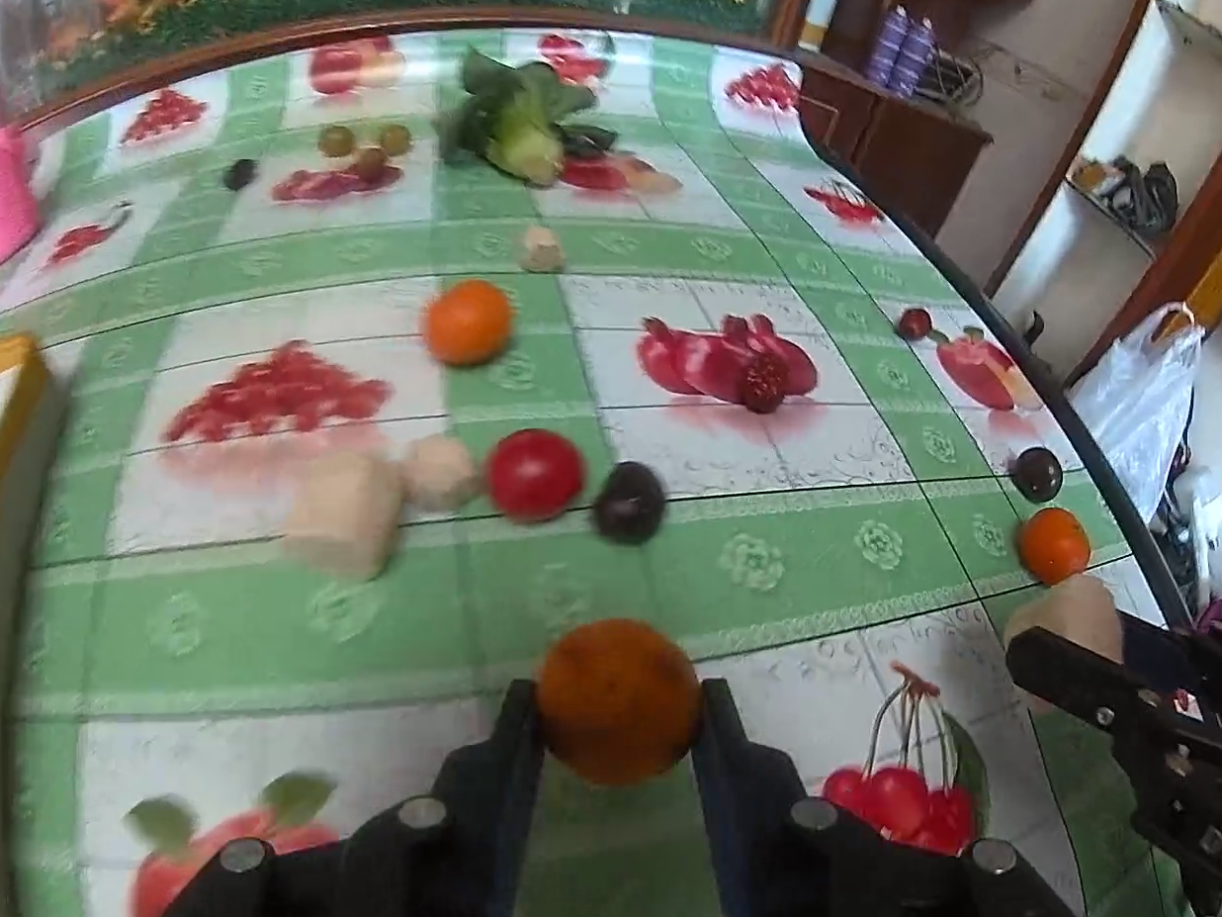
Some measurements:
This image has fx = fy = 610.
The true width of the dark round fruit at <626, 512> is 2.2 cm.
